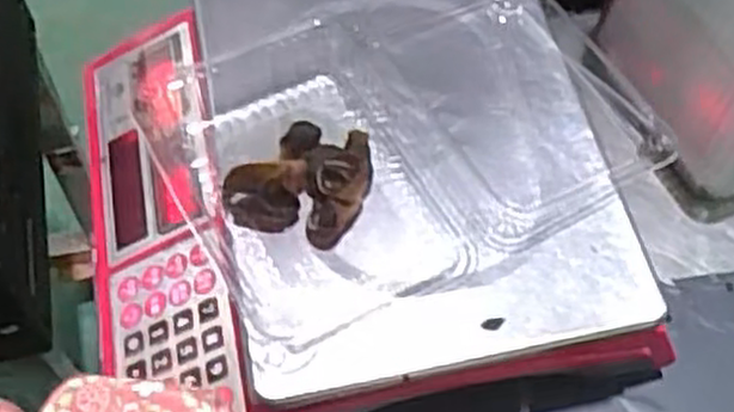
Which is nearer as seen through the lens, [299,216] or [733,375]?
[299,216]

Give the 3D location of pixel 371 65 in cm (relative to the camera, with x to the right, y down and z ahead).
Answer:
(0.3, -8.5, 52.8)

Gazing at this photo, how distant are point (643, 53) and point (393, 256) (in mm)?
302

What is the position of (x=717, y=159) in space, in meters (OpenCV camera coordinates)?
(0.236, -0.031, 0.566)

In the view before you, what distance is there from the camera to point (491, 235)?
1.533ft

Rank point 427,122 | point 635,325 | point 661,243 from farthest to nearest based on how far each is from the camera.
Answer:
point 661,243
point 427,122
point 635,325

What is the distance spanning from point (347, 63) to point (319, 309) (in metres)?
0.161

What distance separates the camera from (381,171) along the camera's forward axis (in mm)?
490

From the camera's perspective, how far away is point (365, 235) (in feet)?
1.546

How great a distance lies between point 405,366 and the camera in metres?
0.433

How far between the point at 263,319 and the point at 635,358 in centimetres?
21.0

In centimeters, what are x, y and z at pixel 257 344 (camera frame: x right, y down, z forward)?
(-5.3, 6.9, 43.8)

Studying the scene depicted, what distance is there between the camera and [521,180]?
485mm

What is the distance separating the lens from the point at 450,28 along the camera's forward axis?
0.550m

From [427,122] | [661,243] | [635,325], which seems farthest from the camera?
[661,243]

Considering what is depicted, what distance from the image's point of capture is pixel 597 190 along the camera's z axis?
485mm

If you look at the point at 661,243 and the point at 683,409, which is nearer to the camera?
the point at 683,409

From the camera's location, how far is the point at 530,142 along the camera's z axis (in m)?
0.499

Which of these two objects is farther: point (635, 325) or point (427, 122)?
point (427, 122)

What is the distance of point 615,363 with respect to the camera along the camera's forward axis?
1.596 ft

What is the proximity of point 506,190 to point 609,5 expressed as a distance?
23.2 cm

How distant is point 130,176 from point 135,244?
5.6 cm

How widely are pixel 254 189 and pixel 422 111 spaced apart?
0.364 ft
